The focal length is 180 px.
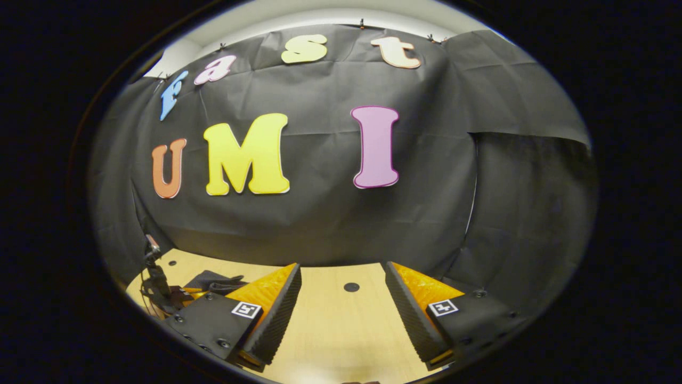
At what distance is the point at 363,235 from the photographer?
0.631 m

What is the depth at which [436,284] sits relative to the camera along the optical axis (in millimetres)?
90

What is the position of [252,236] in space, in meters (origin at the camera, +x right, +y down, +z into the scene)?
(-0.346, 0.175, 0.575)

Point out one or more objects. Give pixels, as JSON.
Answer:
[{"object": "jeans", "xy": [213, 280]}]

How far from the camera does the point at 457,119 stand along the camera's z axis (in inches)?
20.81

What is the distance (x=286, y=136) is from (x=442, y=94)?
0.666 metres

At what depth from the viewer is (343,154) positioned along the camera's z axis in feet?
1.768

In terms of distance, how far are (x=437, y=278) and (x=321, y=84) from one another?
116.2 centimetres

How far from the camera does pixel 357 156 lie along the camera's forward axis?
543mm

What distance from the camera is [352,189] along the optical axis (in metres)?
0.569

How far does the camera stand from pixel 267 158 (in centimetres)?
51.9

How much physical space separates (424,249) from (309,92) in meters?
0.857

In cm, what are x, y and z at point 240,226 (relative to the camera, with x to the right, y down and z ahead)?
(-39.0, 13.0, 55.9)

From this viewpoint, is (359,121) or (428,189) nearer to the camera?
(359,121)

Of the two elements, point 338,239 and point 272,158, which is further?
point 338,239

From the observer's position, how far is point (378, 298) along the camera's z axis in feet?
1.475

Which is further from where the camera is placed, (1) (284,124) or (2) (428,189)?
(2) (428,189)

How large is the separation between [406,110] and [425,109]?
9.3 centimetres
